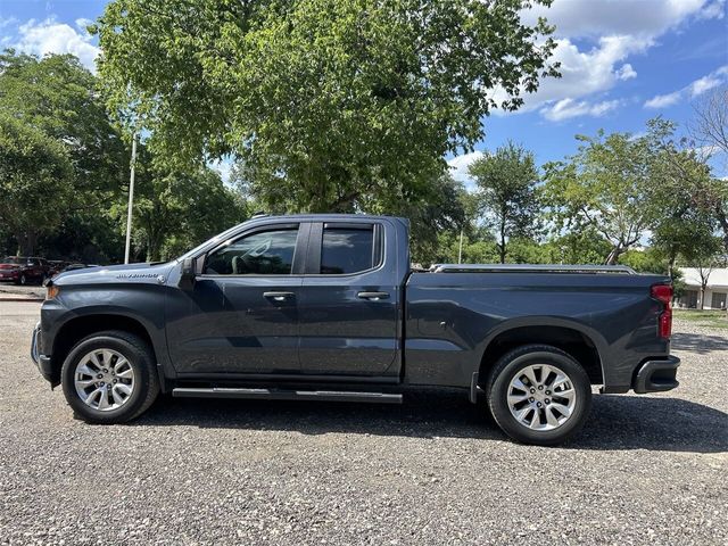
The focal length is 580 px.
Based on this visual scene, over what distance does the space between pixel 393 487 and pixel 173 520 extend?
1.46 metres

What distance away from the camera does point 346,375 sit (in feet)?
17.0

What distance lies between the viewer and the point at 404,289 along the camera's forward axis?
5094mm

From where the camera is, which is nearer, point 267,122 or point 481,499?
point 481,499

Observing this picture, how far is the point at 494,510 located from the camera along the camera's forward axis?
148 inches

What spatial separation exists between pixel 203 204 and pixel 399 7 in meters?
30.8

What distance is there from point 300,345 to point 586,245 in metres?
30.1

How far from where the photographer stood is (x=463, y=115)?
1266 centimetres

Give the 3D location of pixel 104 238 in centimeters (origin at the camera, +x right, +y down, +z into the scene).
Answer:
(-2306, -308, 5181)

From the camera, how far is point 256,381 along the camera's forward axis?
207 inches

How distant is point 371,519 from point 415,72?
441 inches

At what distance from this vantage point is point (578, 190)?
88.7ft

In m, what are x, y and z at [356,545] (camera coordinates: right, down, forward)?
(-0.04, 1.53, 3.27)

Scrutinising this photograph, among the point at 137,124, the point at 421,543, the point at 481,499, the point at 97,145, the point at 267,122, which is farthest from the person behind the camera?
the point at 97,145

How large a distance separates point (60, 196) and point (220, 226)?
1851 cm

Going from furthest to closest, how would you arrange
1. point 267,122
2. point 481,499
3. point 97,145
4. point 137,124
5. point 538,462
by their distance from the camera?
point 97,145 > point 137,124 > point 267,122 > point 538,462 > point 481,499

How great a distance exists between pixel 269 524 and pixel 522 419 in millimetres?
2466

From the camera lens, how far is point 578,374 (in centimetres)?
493

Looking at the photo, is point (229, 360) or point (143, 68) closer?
point (229, 360)

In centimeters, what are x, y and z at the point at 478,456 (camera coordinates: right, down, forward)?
(93, 149, 474)

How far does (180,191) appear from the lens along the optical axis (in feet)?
120

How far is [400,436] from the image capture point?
5207 mm

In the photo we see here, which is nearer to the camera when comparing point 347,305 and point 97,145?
point 347,305
